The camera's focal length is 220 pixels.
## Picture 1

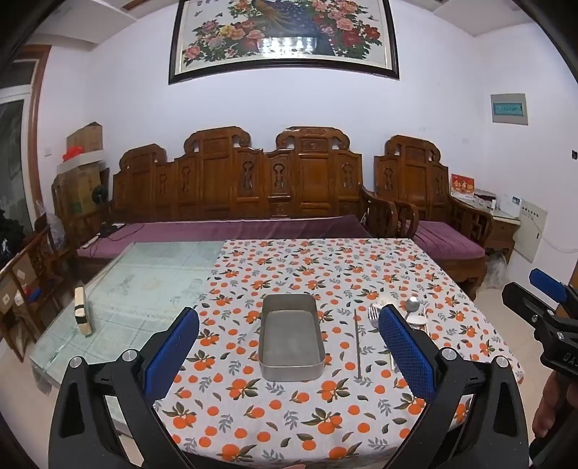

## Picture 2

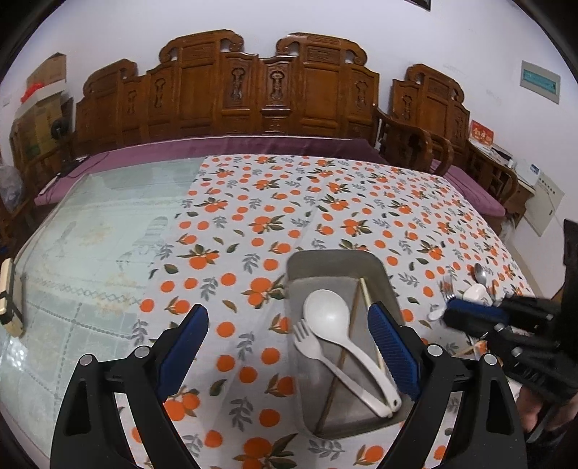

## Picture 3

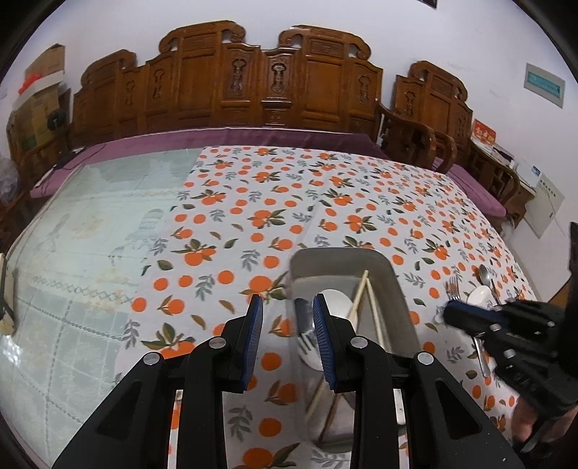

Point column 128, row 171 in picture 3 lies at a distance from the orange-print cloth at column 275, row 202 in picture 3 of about 0.43 m.
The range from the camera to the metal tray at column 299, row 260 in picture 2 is 0.27 m.
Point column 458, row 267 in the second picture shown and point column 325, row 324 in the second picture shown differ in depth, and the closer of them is point column 325, row 324 in the second picture shown.
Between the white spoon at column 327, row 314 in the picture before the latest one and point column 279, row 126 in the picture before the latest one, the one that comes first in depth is the white spoon at column 327, row 314 in the picture before the latest one.
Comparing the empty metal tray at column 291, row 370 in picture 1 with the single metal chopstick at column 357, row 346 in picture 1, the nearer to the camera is the empty metal tray.
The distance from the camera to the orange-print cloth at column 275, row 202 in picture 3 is 0.40 m.
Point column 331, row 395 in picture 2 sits 0.19 m from the camera.
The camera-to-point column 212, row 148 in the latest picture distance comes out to 0.55 m.
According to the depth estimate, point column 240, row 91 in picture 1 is 1.32 m from the camera.
